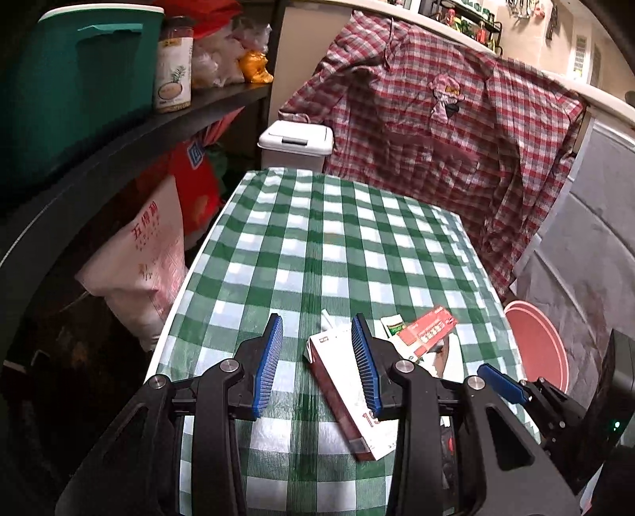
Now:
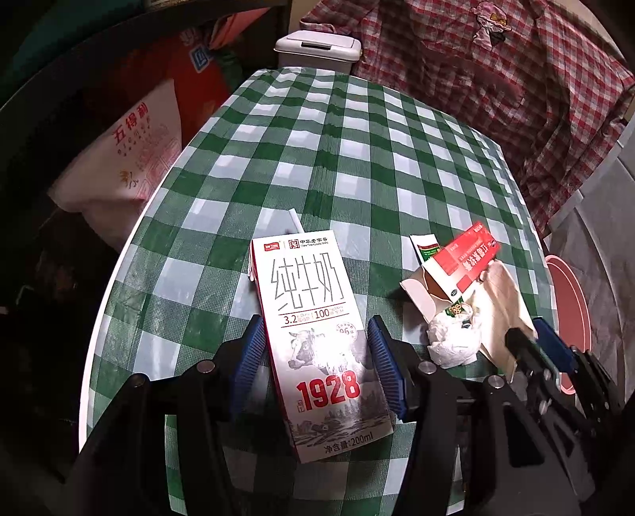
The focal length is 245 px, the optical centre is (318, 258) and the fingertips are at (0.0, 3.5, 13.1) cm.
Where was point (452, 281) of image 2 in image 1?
[410, 350]
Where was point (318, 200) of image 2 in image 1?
[310, 300]
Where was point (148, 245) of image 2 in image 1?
[185, 337]
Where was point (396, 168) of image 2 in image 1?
[367, 265]
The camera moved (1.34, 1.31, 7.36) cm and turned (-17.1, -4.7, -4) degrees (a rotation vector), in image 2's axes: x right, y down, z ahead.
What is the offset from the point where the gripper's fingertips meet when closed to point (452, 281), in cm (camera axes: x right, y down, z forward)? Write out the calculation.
In image 1: (410, 350)
Lens distortion: too large to triangulate
Estimated depth ≈ 14.3 cm
Right of the camera ≈ 8.8 cm
Down from the camera ≈ 1.5 cm
From the fingertips = (right, down, depth) - fingertips = (8.8, 1.5, 14.3) - (0.0, 3.5, 13.1) = (8.8, -2.0, 1.2) cm
Would closing now pinch that exact spot? no
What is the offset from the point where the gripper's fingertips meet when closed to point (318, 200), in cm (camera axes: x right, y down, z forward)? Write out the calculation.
In image 1: (310, 300)
Lens distortion: too large to triangulate
Estimated depth ≈ 19.7 cm
Right of the camera = (x - centre x) · depth / focal length = (318 - 318) · 19.7 / 245 = 0.0 cm
Down from the camera = (y - centre y) · depth / focal length = (200 - 258) · 19.7 / 245 = -4.7 cm
From the fingertips = (right, down, depth) - fingertips = (0.0, -4.7, 19.7) - (0.0, 3.5, 13.1) = (0.0, -8.2, 6.6) cm
Would closing now pinch that exact spot? no
